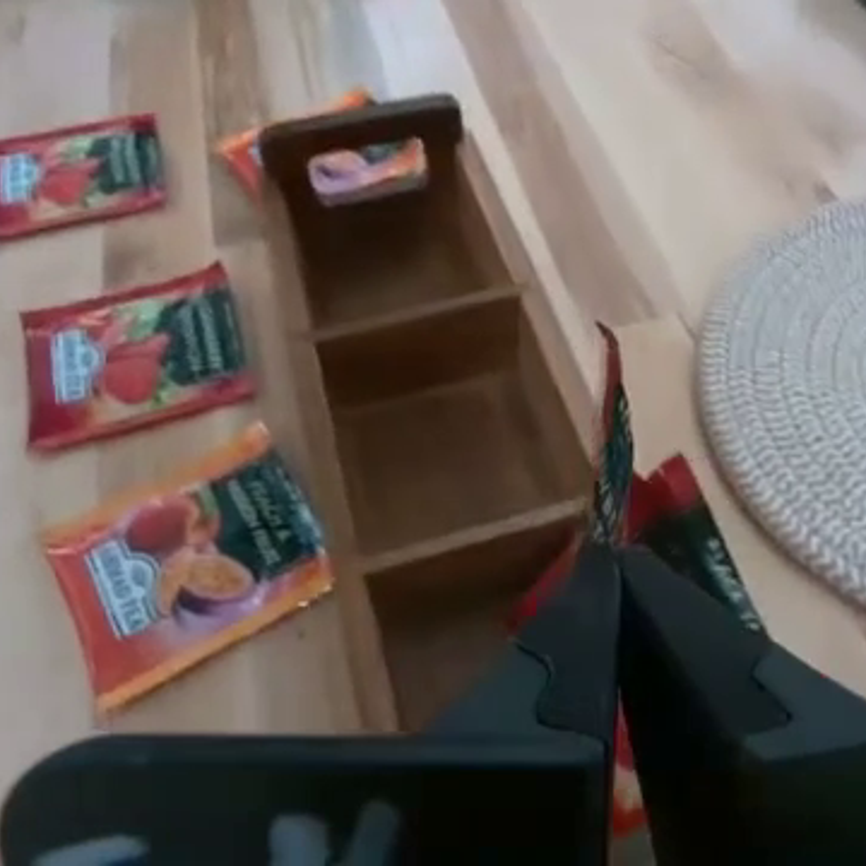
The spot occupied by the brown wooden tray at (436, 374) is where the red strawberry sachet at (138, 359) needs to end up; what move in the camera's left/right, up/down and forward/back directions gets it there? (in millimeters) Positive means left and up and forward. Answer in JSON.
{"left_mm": -110, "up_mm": -7, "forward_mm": -19}
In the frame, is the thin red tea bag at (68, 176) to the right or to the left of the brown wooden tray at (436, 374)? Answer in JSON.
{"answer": "left"}
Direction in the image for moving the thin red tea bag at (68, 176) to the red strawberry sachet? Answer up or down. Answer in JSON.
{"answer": "down"}
